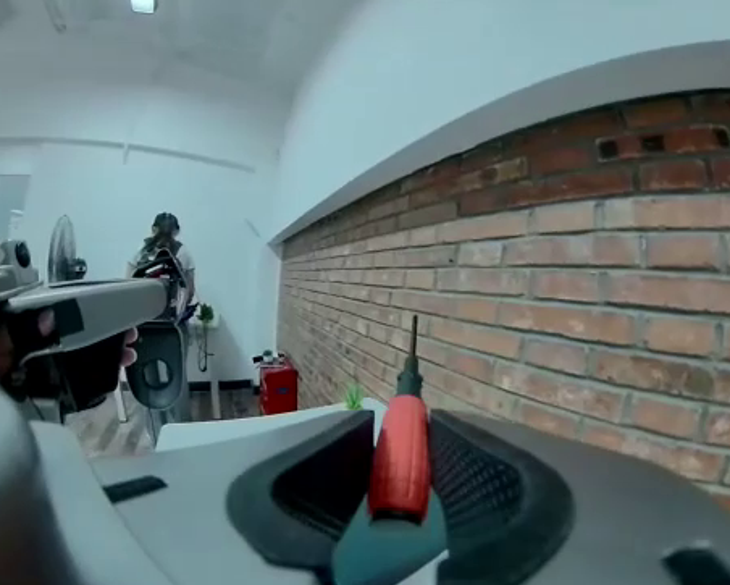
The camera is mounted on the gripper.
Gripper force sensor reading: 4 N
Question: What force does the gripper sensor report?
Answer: The gripper sensor reports a force of 4 N.

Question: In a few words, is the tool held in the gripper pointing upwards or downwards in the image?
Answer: Pointing upwards

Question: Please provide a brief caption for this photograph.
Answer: Gripper view beside a brick wall

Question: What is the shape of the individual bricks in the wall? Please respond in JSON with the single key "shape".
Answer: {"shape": "rectangular"}

Question: Range to the spot at (x=402, y=458)?
Answer: approx. 4 inches

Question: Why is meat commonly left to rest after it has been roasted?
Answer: Resting allows the meat to retain more of its juices when it is carved.

Question: depth of the point at (x=614, y=393)
Answer: approx. 9 inches

